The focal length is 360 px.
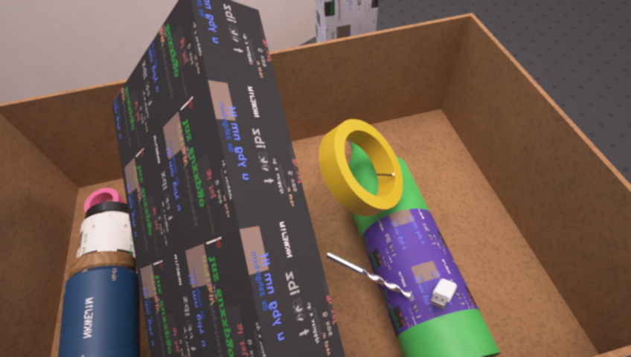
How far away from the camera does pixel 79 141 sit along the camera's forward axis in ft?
1.59

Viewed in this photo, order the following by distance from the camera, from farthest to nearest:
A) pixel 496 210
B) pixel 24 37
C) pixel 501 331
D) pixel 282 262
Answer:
pixel 24 37 > pixel 496 210 > pixel 501 331 > pixel 282 262

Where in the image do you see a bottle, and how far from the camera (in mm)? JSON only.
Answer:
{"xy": [418, 271], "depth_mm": 364}

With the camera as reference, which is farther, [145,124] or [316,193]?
[316,193]

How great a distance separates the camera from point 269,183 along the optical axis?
24.1 centimetres

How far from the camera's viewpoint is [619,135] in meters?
0.56

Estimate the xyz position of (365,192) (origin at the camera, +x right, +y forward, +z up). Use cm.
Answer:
(4.9, 35.4, -1.3)

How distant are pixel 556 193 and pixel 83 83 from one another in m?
0.80

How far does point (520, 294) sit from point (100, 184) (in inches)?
23.54

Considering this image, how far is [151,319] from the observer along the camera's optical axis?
0.32m

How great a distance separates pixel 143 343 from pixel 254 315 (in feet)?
0.95

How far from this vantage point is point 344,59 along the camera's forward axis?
18.98 inches

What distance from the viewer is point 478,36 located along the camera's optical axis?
469 mm

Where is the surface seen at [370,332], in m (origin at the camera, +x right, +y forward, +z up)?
(0.062, 0.414, -0.176)

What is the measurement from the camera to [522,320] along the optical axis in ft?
1.36

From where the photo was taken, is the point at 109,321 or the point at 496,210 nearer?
the point at 109,321

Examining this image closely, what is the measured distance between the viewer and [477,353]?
12.53 inches

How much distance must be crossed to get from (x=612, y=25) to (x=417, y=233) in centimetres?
69.4

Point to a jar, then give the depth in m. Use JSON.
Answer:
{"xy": [101, 307], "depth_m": 0.315}
